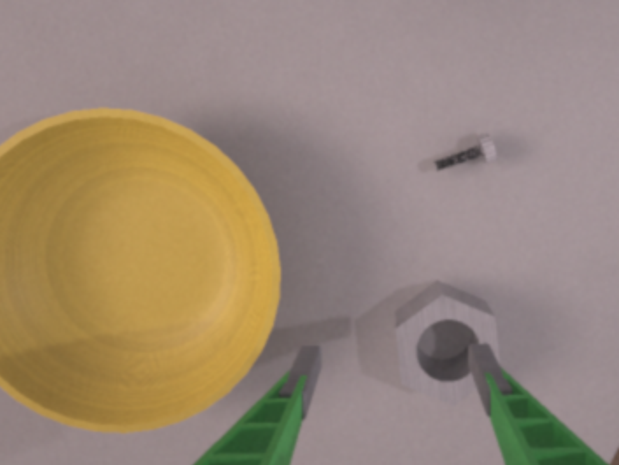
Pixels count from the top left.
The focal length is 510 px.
Input: Give the depth of the nut at (449,371) relative to the camera. Measure in centimeters. Tell me briefly.
Output: Estimated at 20.7 cm.
Input: What's the z-distance of the spot at (467,244) from the camera, in centimeters? Tell me briefly.
Output: Looks like 20.7 cm.
Input: Which of the two, the bowl at (111,271) or the bolt at (470,153), is further from the camera? Tell me briefly.
Output: Probably the bowl.
Input: which of the spot at (341,39) and the spot at (104,460) does the camera see from farther away
Tell me briefly.
Output: the spot at (104,460)
Input: In this picture, how far from the camera is the spot at (228,262), in centimeters? Answer in a sentence.
Output: Its depth is about 21.9 cm.
